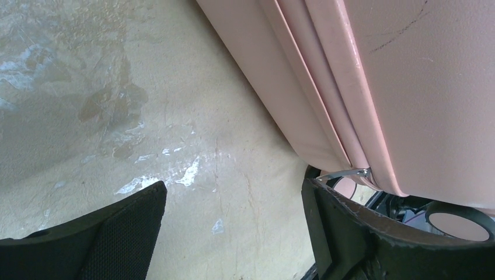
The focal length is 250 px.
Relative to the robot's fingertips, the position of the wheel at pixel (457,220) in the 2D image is lower.
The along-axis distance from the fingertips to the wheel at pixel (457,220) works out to 2 cm.
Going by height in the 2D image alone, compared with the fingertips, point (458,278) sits lower.
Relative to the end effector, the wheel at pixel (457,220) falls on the right.
